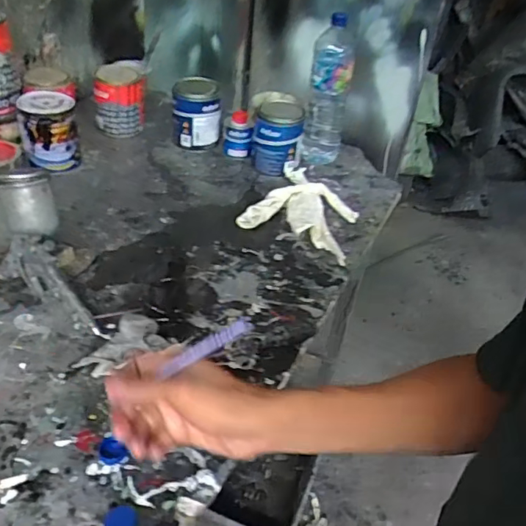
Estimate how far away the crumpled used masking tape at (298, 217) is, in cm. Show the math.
Edges: (235, 221), (346, 263)
True span ≈ 23.7 cm
Span in the image = √((346 - 235)² + (263 - 221)²) = 119 px
Focal length ≈ 530 px
Distance from the camera = focal length · true span / span in the image = 530 · 23.7 / 119 = 105.6 cm
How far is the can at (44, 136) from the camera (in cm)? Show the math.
Edges: (51, 90), (52, 172)
True span ≈ 16.8 cm
Span in the image = √((52 - 51)² + (172 - 90)²) = 82 px
Distance from the camera = focal length · true span / span in the image = 530 · 16.8 / 82 = 108.6 cm
